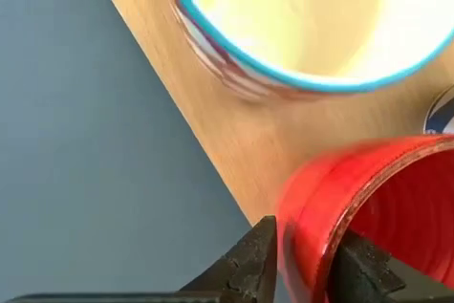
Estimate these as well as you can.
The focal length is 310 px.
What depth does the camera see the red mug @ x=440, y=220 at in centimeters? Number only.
13.0
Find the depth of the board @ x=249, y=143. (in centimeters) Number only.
17.5
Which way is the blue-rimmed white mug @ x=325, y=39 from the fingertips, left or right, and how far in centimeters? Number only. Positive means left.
-2.1
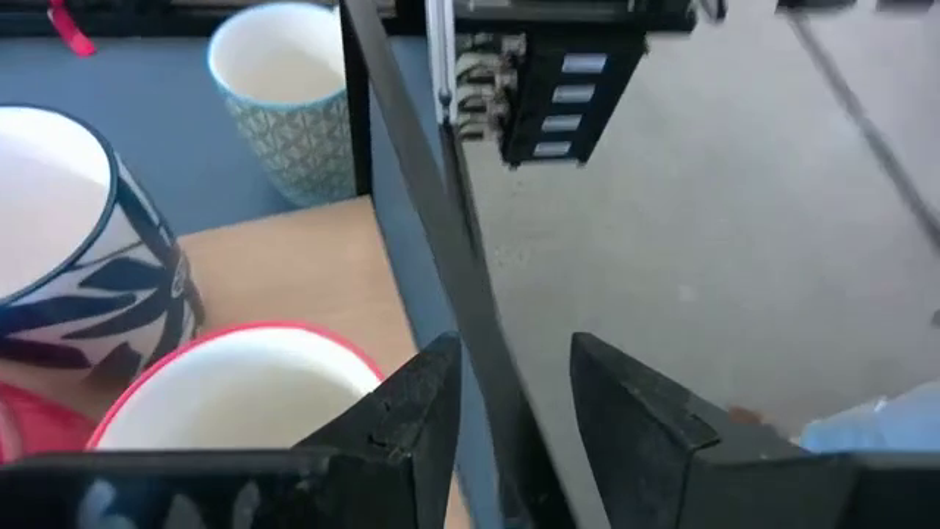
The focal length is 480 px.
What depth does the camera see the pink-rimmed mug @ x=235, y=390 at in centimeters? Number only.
14.3
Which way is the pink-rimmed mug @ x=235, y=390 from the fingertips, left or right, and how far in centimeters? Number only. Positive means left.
+8.3
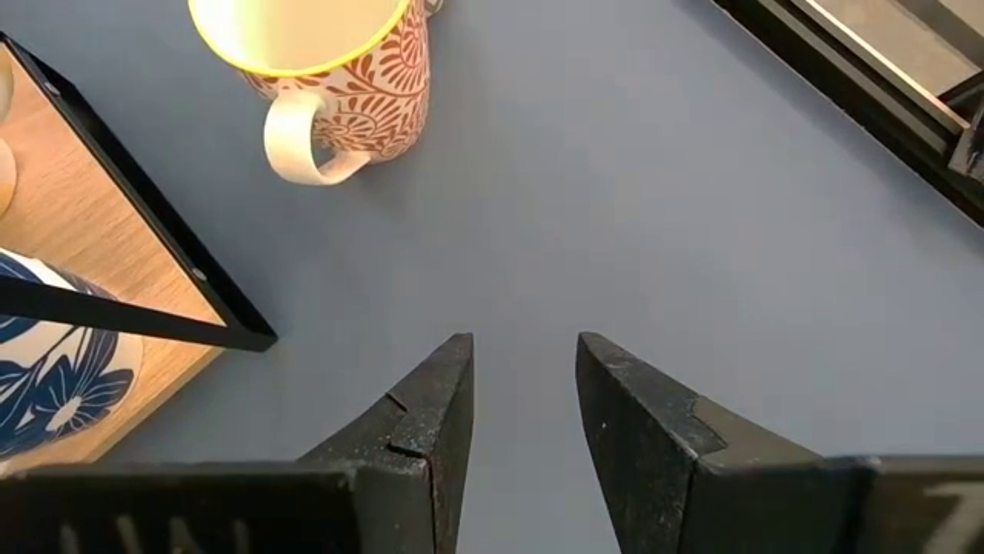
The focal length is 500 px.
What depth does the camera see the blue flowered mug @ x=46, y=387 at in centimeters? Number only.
14.2
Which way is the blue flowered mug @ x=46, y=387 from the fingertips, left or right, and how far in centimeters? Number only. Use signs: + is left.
+13.7
